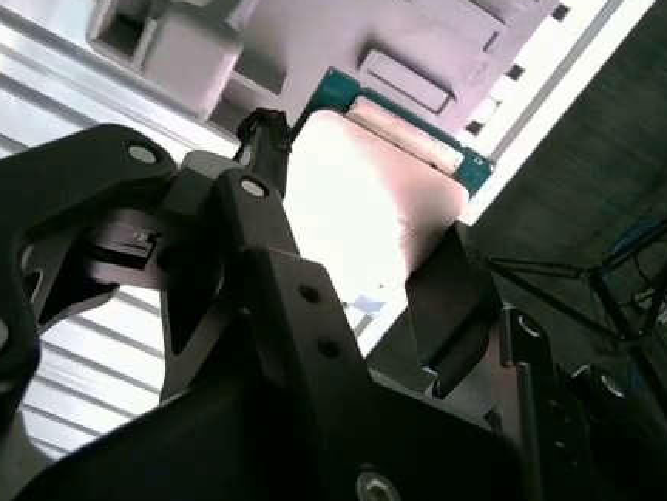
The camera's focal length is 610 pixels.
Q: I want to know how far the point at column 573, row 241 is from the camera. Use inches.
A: Maybe 55.5 in.
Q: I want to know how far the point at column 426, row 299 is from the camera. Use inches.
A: Maybe 6.0 in.
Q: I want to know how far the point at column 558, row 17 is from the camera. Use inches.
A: Maybe 13.5 in.
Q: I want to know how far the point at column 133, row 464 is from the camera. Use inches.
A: Maybe 2.5 in.
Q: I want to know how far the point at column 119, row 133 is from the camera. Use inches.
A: Maybe 4.2 in.
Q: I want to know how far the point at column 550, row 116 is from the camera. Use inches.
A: Maybe 14.7 in.
